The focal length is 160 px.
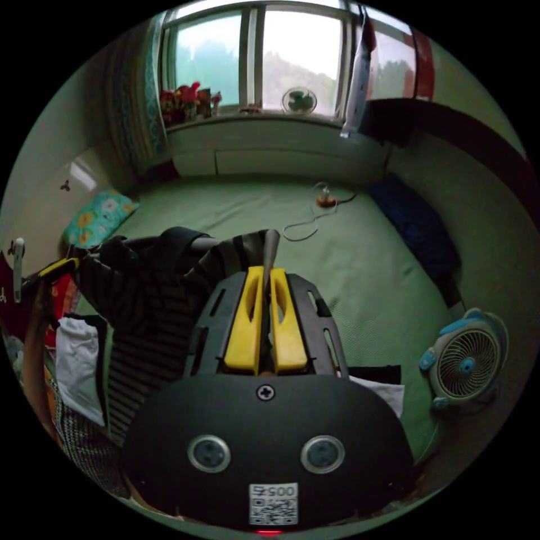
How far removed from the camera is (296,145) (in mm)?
971

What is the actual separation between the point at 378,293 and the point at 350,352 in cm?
26.2

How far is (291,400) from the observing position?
0.043 meters

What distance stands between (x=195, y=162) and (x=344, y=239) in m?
1.378

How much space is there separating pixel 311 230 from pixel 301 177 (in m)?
0.719

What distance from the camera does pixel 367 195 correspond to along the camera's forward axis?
1.013 m

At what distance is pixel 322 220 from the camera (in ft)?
2.561

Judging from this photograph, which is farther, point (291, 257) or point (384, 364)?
point (291, 257)

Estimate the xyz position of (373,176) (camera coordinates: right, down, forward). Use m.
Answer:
(0.879, -0.836, 1.038)

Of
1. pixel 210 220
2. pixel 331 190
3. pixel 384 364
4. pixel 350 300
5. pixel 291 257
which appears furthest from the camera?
pixel 331 190

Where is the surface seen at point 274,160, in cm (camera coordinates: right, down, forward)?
(1.6, -91.4, 108.2)

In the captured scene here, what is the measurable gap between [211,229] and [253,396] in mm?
798

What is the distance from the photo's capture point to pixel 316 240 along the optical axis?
0.686 m

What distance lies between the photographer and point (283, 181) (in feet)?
3.529

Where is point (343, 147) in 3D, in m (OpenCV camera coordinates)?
(0.557, -0.979, 0.921)

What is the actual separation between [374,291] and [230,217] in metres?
0.764

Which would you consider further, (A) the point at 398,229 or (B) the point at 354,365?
(A) the point at 398,229

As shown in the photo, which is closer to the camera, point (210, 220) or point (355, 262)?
point (355, 262)

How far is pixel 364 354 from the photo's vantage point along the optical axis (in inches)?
15.20

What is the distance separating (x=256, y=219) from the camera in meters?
0.781

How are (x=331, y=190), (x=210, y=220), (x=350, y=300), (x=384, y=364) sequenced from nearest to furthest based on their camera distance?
1. (x=384, y=364)
2. (x=350, y=300)
3. (x=210, y=220)
4. (x=331, y=190)

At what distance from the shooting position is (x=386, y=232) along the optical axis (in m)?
0.741

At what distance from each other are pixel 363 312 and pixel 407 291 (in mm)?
269
